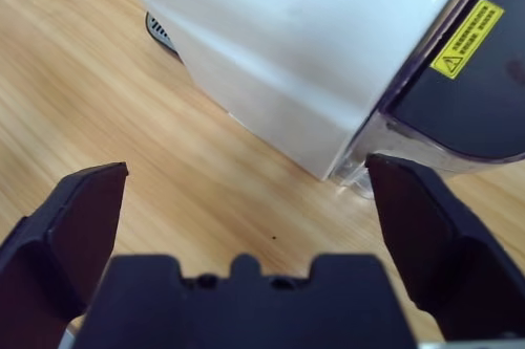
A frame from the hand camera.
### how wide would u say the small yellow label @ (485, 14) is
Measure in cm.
1.3 centimetres

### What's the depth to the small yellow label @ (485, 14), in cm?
14.7 centimetres

